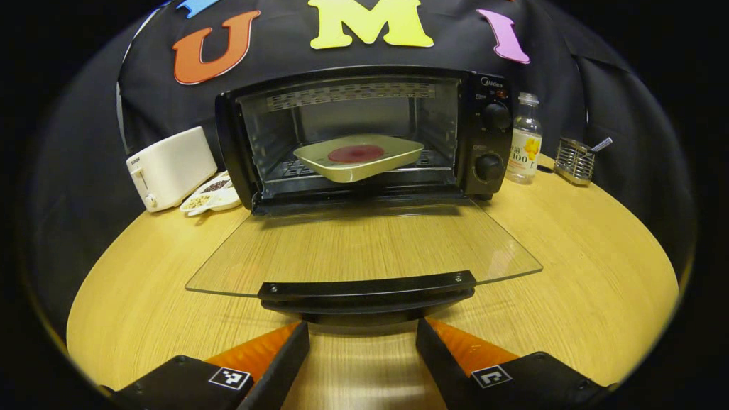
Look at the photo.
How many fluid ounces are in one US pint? 16 fluid ounces
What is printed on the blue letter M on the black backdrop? The M is yellow, and nothing is printed on it.
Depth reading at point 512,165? 31.3 cm
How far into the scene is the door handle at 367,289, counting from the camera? 11.0 cm
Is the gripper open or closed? Open
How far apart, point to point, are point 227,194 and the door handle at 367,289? 33.0 cm
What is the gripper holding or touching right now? It doesn't appear to be holding anything.
